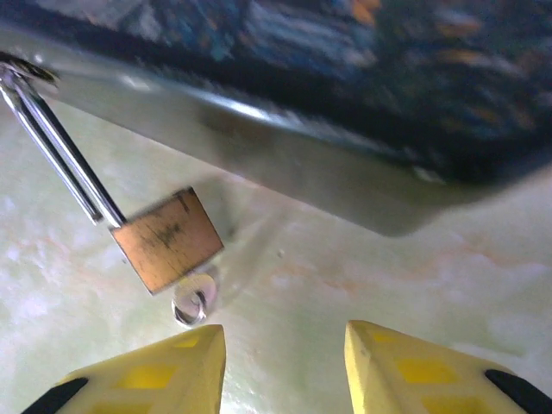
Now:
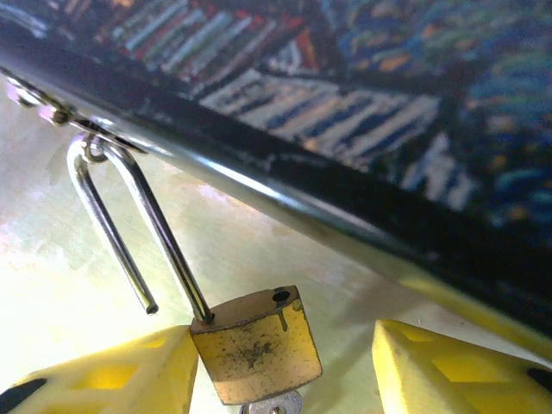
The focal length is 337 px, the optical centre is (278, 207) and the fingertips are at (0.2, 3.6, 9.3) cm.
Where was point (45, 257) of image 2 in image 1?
out of view
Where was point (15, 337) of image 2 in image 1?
out of view
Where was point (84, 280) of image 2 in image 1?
[34, 221]
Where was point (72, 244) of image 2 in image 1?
[19, 192]
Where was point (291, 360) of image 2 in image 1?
[198, 236]
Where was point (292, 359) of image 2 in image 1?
[198, 235]
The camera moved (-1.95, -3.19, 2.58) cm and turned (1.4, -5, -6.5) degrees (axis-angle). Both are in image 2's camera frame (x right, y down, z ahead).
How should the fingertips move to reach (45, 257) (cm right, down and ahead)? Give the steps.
In image 1: out of view, so can't triangulate
Depth by eye ≈ 14.5 cm
Right of the camera ≈ -10.2 cm
Down from the camera ≈ 2.2 cm
From the fingertips = (right, down, depth) - fingertips = (-10.2, 2.2, 14.5) - (0.2, 3.6, 9.3) = (-10.4, -1.4, 5.2) cm
Between the fingers? no
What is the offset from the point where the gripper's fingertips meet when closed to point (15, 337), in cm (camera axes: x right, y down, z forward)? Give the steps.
In image 1: out of view, so can't triangulate
Depth by eye ≈ 14.0 cm
Right of the camera ≈ -11.1 cm
Down from the camera ≈ 5.5 cm
From the fingertips = (right, down, depth) - fingertips = (-11.1, 5.5, 14.0) - (0.2, 3.6, 9.3) = (-11.3, 1.9, 4.7) cm
Between the fingers? no
